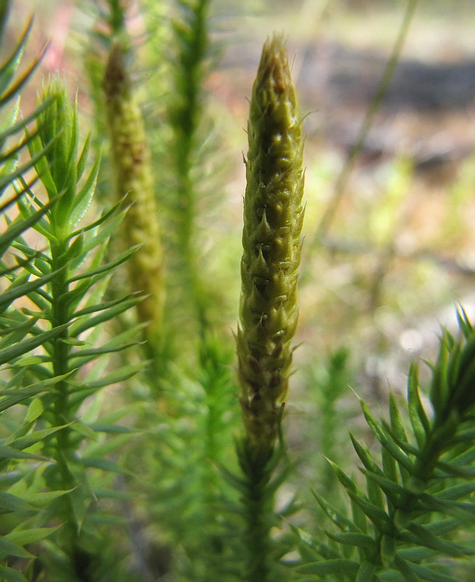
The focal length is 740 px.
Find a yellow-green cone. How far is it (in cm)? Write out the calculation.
Location: (269, 244)
Edge pixels: (263, 451), (278, 38)
Size in pixels = √((278 - 263)² + (451 - 38)²) = 413 px
Physical size ≈ 3.0 cm
Depth = focal length × physical size / size in pixels = 740 × 3.0 / 413 = 5.4 cm
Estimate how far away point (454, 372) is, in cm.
5.2
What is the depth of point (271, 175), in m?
0.052
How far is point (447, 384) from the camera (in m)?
0.053
